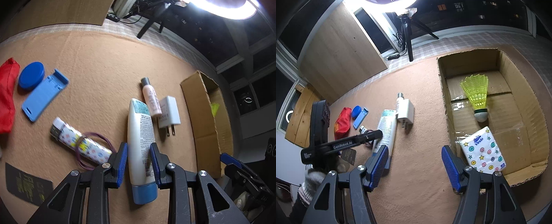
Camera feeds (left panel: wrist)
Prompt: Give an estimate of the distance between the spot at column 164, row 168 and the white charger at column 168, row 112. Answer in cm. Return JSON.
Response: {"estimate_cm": 10.1}

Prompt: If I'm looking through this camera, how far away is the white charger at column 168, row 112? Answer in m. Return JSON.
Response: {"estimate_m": 0.160}

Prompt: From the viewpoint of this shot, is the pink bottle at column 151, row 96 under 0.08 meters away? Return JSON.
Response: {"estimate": false}

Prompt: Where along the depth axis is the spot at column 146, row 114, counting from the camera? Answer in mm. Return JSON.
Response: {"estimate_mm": 138}

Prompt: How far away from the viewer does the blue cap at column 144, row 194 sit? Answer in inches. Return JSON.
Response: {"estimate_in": 3.8}

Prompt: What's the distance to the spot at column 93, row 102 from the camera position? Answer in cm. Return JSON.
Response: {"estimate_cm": 13.8}

